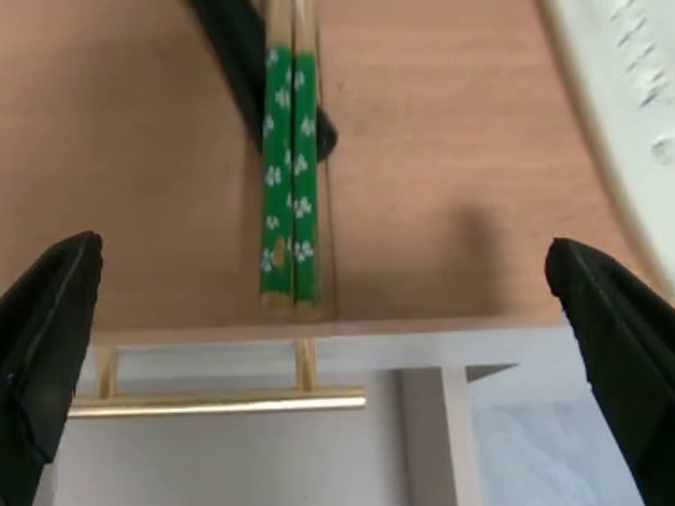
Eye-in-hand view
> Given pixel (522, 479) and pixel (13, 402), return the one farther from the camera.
pixel (522, 479)
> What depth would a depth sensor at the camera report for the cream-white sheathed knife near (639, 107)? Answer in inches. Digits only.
6.3
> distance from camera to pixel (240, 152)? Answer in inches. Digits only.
6.2
